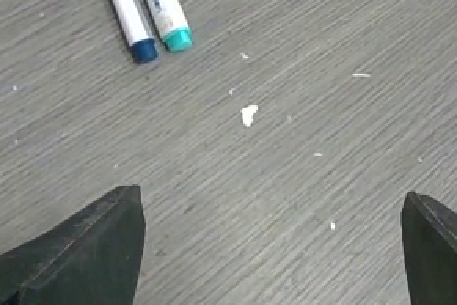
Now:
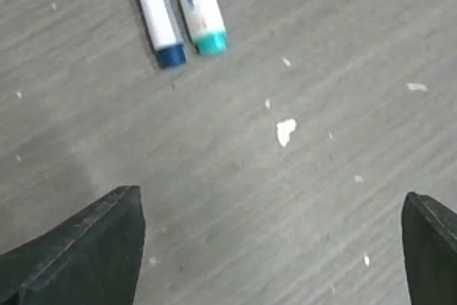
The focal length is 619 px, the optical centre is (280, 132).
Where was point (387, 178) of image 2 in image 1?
[343, 153]
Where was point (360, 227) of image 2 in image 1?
[323, 196]
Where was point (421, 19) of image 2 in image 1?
[358, 19]
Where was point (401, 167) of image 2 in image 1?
[354, 144]
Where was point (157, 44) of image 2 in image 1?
[132, 41]
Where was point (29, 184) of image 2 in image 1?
[26, 164]
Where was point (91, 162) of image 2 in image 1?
[80, 143]
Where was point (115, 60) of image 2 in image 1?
[96, 58]
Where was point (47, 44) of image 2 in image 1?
[37, 46]
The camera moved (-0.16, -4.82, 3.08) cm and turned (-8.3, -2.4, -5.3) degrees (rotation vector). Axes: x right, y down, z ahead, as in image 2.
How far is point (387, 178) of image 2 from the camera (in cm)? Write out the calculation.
In image 1: (343, 153)
Lens distortion: small
Corrected for the turn = (343, 153) rotated by (8.3, 2.4, 5.3) degrees = (372, 70)
Disparity in y = 70 - 178 = -108 px
Pixels from centre = 70 - 132 = -62 px
Depth = (focal length · move down - pixels from centre · move ahead) / disparity = (619 · (-4.82) - (-62) · 3.08) / (-108) = (-2983.58 - (-190.96)) / (-108) = -2792.62 / (-108) = 25.9 cm
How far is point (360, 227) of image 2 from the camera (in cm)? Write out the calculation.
In image 1: (323, 196)
Lens distortion: small
Corrected for the turn = (323, 196) rotated by (8.3, 2.4, 5.3) degrees = (347, 111)
Disparity in y = 111 - 227 = -116 px
Pixels from centre = 111 - 132 = -21 px
Depth = (focal length · move down - pixels from centre · move ahead) / disparity = (619 · (-4.82) - (-21) · 3.08) / (-116) = (-2983.58 - (-64.68)) / (-116) = -2918.9 / (-116) = 25.2 cm
